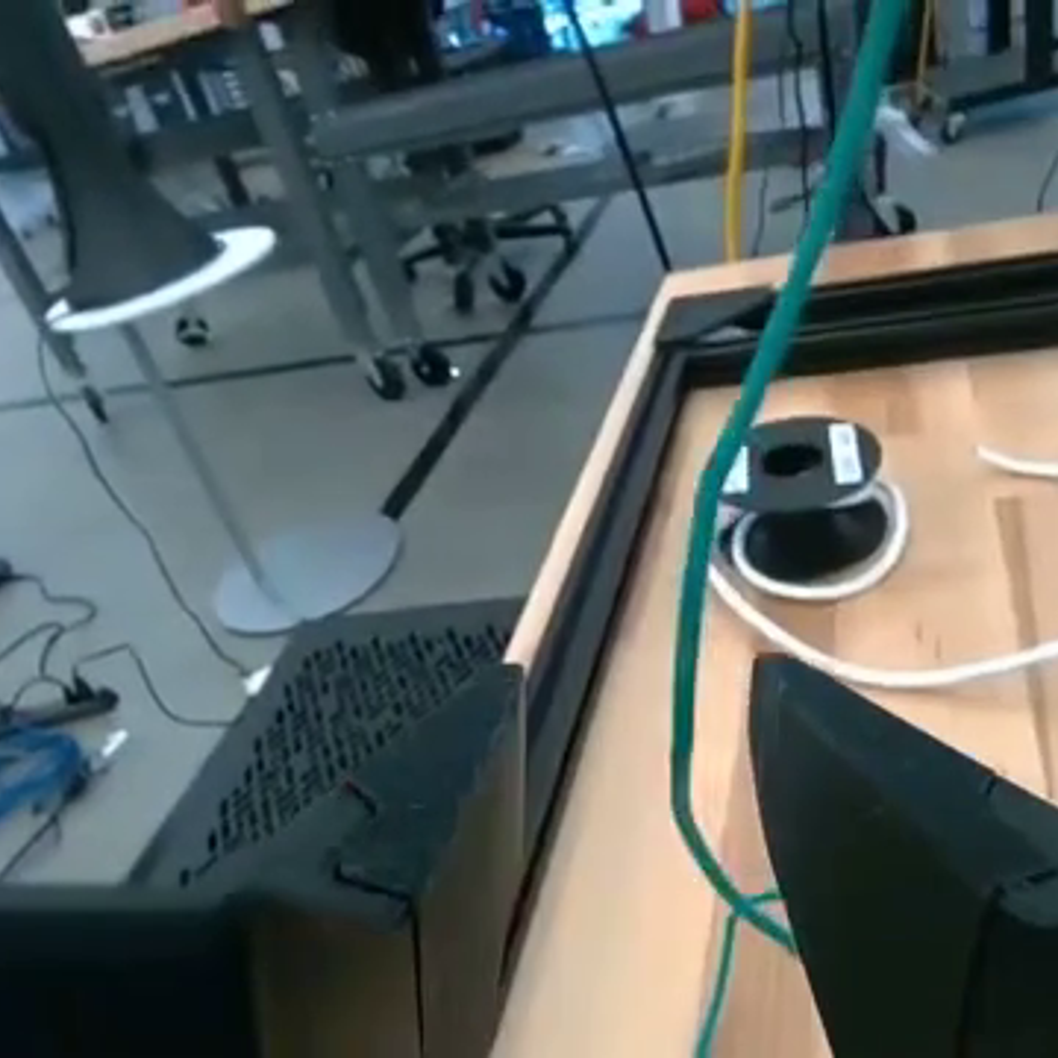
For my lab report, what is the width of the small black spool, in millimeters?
~47 mm.

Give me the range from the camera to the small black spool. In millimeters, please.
~359 mm.

